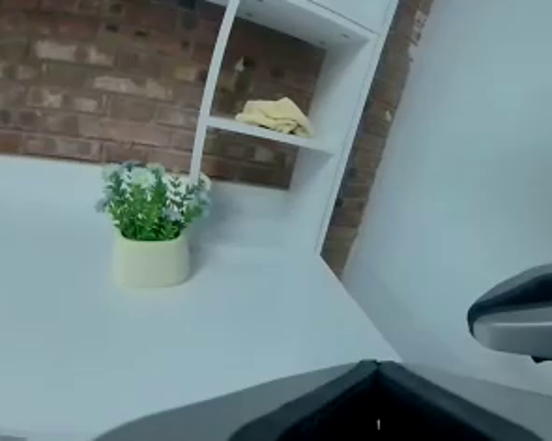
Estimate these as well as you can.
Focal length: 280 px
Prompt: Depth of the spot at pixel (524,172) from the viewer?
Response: 449 millimetres.

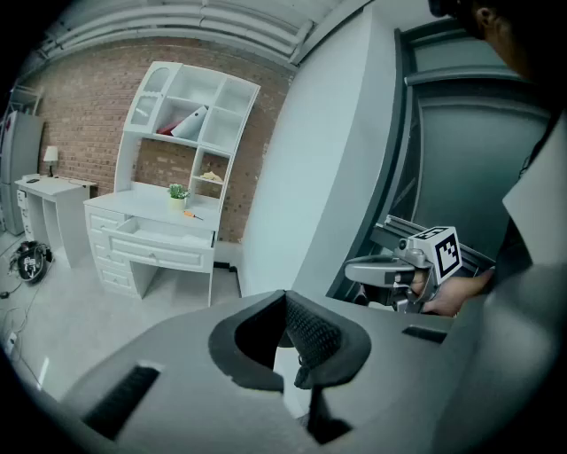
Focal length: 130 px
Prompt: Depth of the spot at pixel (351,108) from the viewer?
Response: 363 millimetres.

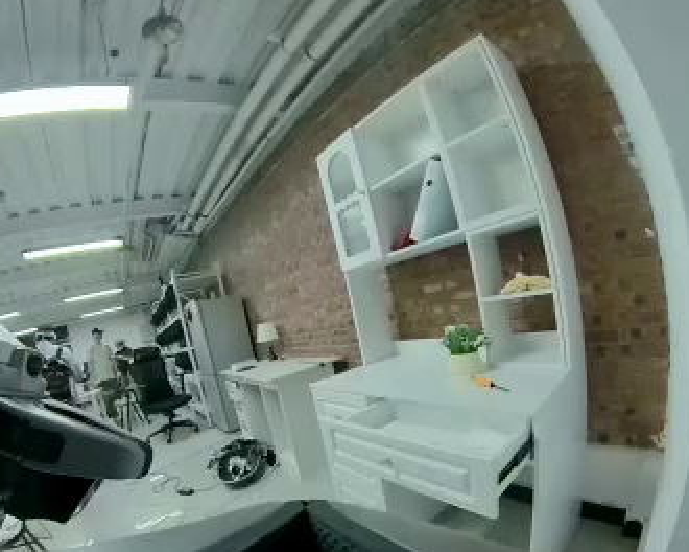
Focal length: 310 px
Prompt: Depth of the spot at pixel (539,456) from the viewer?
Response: 662 millimetres.

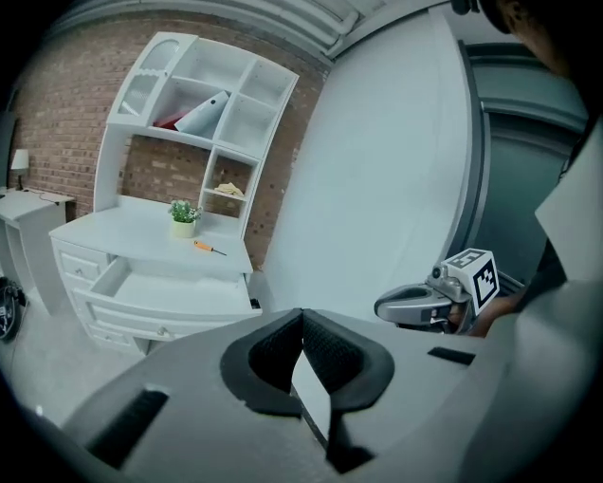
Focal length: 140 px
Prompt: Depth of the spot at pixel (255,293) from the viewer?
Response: 1381 millimetres.

